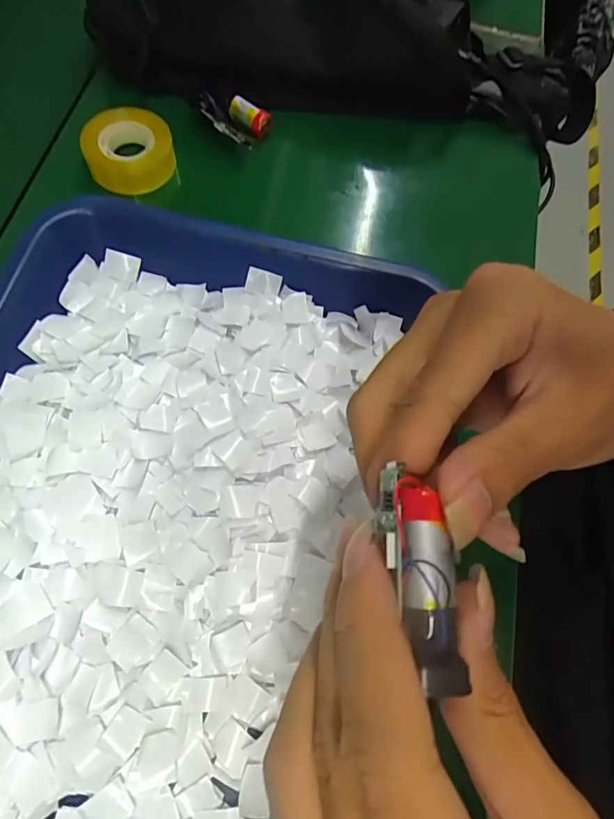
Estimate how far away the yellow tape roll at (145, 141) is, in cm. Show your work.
Opposite edges: (81, 151), (174, 151)
Real size: about 6.2 cm
Size in pixels = 174 - 81 = 93 px
Focal length: about 480 px
Distance = focal length * real size / size in pixels = 480 * 6.2 / 93 = 32.0 cm
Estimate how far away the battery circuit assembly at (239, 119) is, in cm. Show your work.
Opposite edges: (199, 94), (267, 134)
Real size: about 5.6 cm
Size in pixels = sqrt((267 - 199)^2 + (134 - 94)^2) = 79 px
Distance = focal length * real size / size in pixels = 480 * 5.6 / 79 = 34.0 cm
